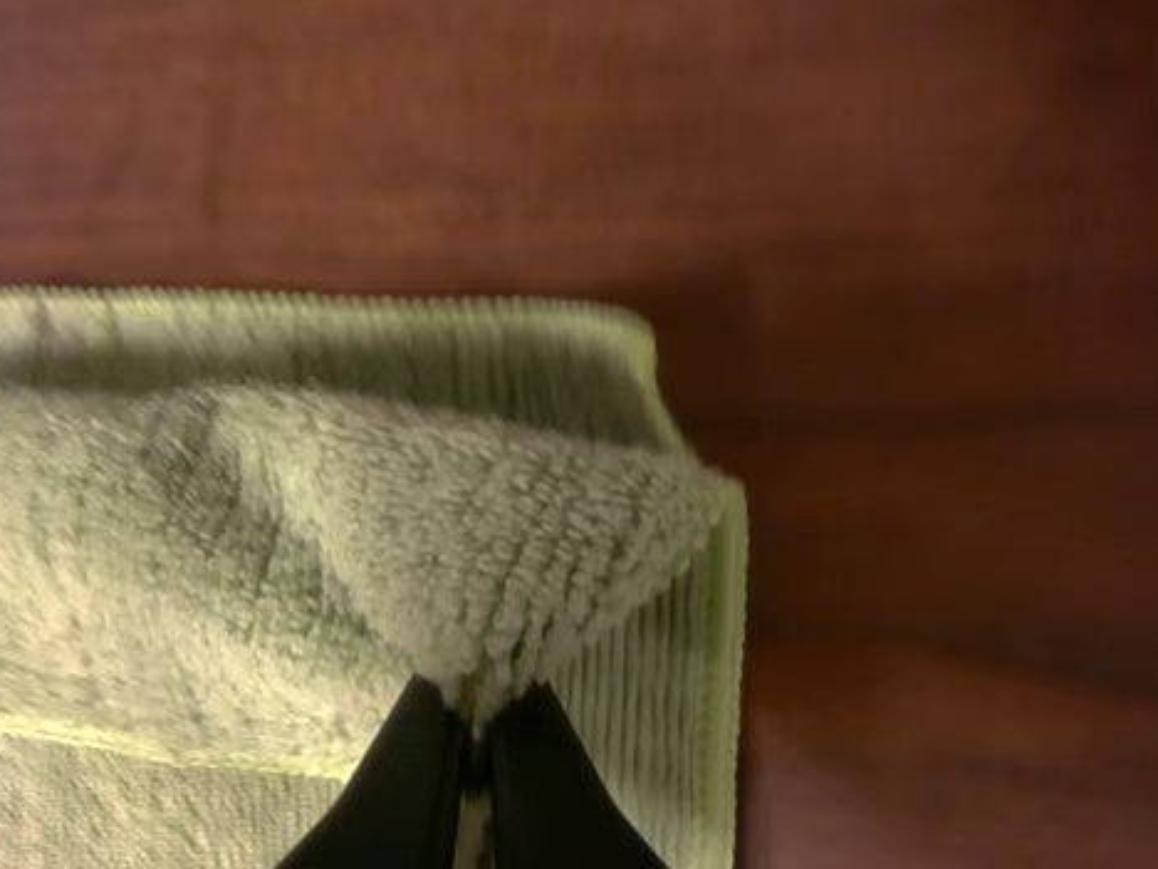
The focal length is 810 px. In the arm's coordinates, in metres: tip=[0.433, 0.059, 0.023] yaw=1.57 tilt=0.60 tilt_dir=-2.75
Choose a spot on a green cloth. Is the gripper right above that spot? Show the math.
Green cloth: pixel (102, 526)
Spot straight below the gripper: (527, 664)
Error right in the image: about -0.066 m
Error up in the image: about 0.021 m
Image right, in the arm's axes = (cos(yaw), sin(yaw)) = (cos(1.57), sin(1.57)) = (0.001, 1.000)
Image up, in the arm's axes = (-sin(yaw), cos(yaw)) = (-1.000, 0.001)
Move = error right * image right + error up * image up = -0.066 * (0.001, 1.000) + 0.021 * (-1.000, 0.001) = (-0.021, -0.066) m
New position = tip + move = (0.433, 0.059) + (-0.021, -0.066) = (0.412, -0.007) m
Length of the move = sqrt((-0.021)^2 + (-0.066)^2) = 0.069 m
Lined up (within 0.02 m)? 0.069 >= 0.02, so no
